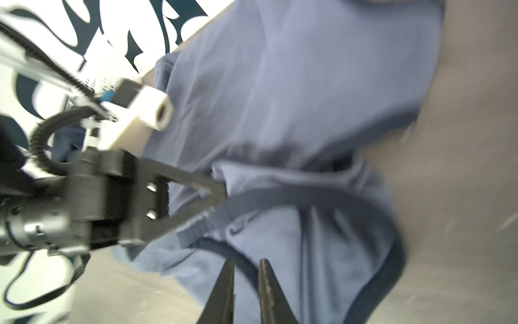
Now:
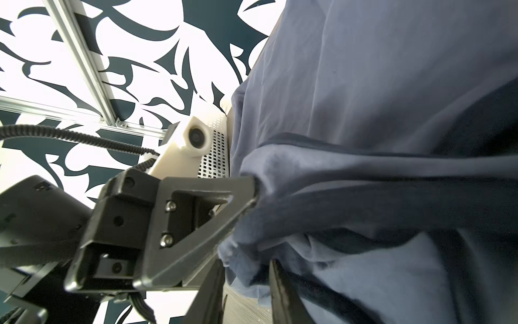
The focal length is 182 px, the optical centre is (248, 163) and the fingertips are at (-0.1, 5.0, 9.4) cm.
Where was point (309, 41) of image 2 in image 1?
[250, 48]
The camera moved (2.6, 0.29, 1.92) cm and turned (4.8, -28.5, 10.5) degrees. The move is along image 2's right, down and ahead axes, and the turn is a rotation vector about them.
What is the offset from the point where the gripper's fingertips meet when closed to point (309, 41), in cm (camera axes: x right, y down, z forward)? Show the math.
Match in image 1: (250, 48)
Lens distortion: small, but non-square pixels can throw off triangulation
Depth by eye ≈ 22.8 cm
Right of the camera ≈ 7.6 cm
Down from the camera ≈ -14.3 cm
Offset = (right, down, depth) - fingertips = (7.6, -14.3, 22.8) - (-0.1, 5.0, 9.4) = (7.7, -19.3, 13.4) cm
Between the fingers? no
